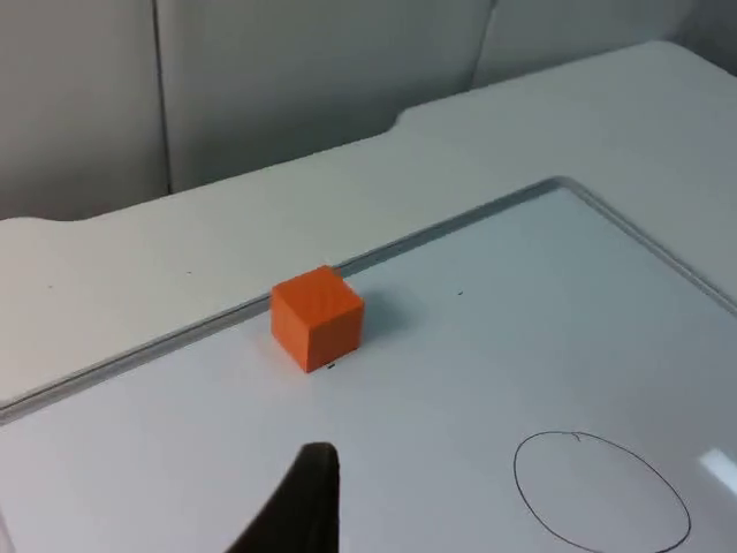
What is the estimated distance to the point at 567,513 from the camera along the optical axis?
0.465 metres

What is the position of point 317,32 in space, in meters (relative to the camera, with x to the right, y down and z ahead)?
(-0.055, -0.255, 0.707)

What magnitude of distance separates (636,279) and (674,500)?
0.223m

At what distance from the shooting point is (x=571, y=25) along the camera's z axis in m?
0.940

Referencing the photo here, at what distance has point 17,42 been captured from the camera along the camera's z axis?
0.555 m

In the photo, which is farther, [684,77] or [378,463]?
[684,77]

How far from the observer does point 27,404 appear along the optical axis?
478 mm

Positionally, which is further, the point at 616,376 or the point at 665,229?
the point at 665,229

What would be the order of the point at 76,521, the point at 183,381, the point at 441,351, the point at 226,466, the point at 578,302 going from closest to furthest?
the point at 76,521 < the point at 226,466 < the point at 183,381 < the point at 441,351 < the point at 578,302

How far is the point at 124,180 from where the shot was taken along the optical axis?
2.282 feet

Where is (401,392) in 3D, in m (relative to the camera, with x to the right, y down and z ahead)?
(0.021, 0.076, 0.519)

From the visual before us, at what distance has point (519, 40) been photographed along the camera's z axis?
2.958 feet

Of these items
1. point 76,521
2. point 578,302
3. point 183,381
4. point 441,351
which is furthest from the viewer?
point 578,302

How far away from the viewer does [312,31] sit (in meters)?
0.702

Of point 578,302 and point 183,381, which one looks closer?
point 183,381

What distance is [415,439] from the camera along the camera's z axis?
0.491 metres

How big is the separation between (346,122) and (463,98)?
15.1 cm

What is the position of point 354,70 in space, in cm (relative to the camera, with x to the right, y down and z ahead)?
(-2.0, -23.7, 77.0)

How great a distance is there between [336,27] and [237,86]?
11.8cm

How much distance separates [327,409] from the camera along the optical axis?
50.2 centimetres

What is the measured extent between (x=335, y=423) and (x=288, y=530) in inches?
16.47

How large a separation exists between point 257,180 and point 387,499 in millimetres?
361

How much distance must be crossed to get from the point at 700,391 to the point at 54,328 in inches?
19.53
